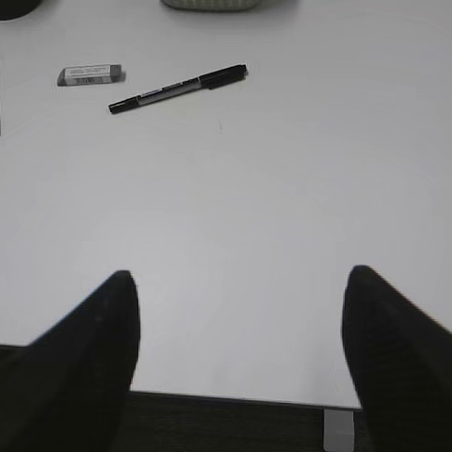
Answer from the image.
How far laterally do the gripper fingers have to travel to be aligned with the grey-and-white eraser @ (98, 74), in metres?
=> 0.133 m left.
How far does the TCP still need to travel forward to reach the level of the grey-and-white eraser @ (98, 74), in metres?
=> Approx. 0.369 m.
